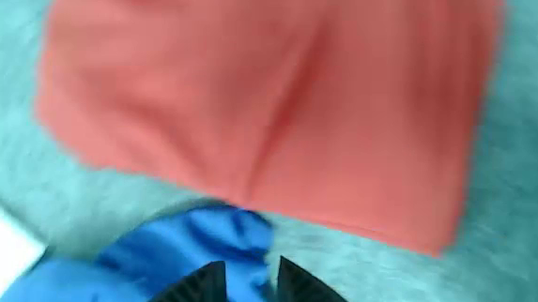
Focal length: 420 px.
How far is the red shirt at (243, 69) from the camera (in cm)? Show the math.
Actual span ≈ 20.2 cm
Edges: (48, 27), (476, 121)
Span in the image = √((476 − 48)² + (121 − 27)²) = 438 px
Distance from the camera = focal length × actual span / span in the image = 420 × 20.2 / 438 = 19.4 cm
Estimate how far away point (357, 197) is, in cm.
19.4
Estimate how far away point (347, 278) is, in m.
0.207
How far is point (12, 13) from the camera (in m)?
0.243
